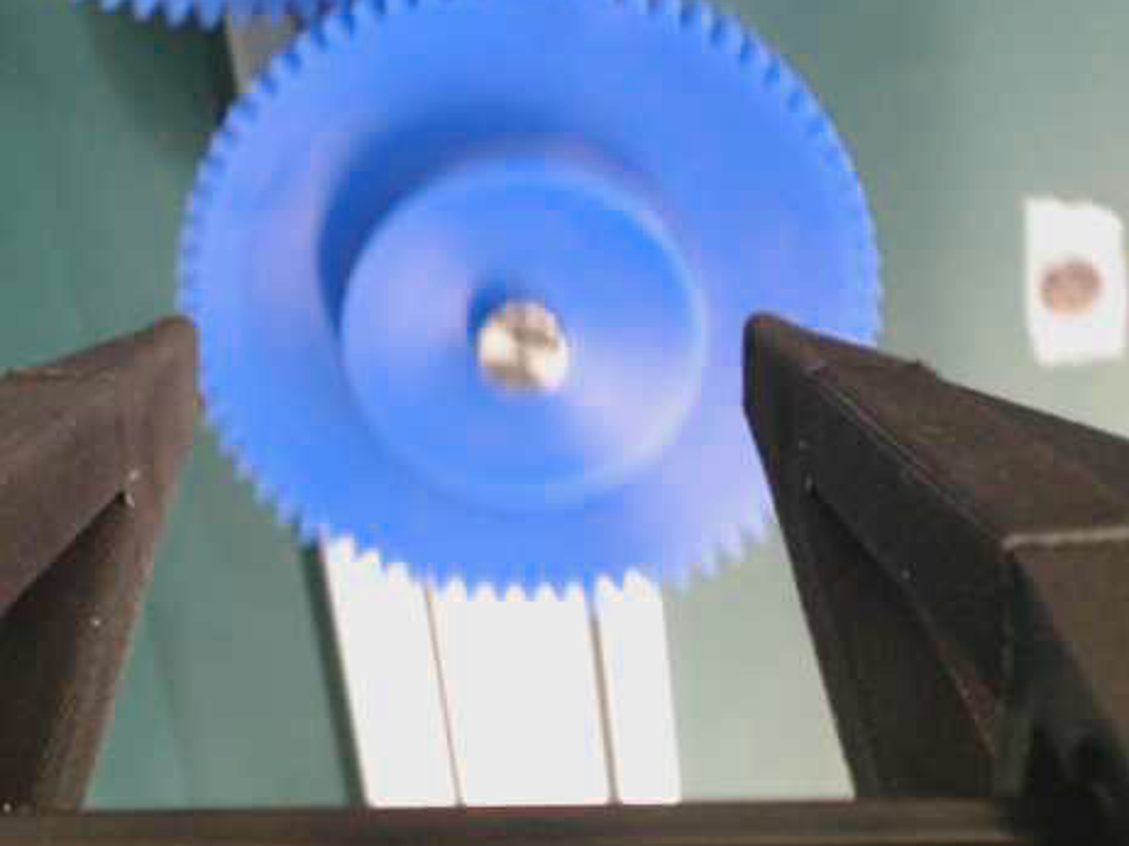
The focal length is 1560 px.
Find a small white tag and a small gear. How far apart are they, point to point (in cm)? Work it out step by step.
Small white tag: pixel (1074, 282), depth ≈ 29.5 cm
Small gear: pixel (526, 309), depth ≈ 21.6 cm
Offset across the image ≈ 10.5 cm
Depth offset = 29.5 - 21.6 = 7.9 cm
Total distance = √(offset across the image² + depth offset²) = √(10.5² + 7.9²) = 13.1 cm
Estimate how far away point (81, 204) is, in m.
0.296
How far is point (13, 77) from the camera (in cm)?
28.8
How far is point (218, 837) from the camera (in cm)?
7.9
